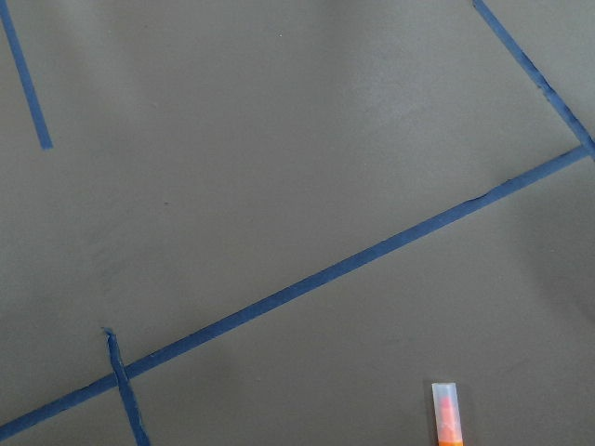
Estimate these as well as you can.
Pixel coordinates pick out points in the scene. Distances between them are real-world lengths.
the point at column 364, row 205 distance from the point at column 390, row 18: 18.0 centimetres
the point at column 329, row 160 camera distance: 35.5 centimetres
depth at the point at column 416, row 177: 34.5 centimetres
sensor-to-point at column 256, row 251 distance: 33.9 centimetres
the point at column 364, row 205 distance to camera: 34.2 centimetres
true distance the point at column 329, row 160 to the point at column 528, row 87: 17.7 centimetres
the point at column 568, row 426 observed depth: 28.7 centimetres
the point at column 390, row 18 depth value: 38.9 centimetres
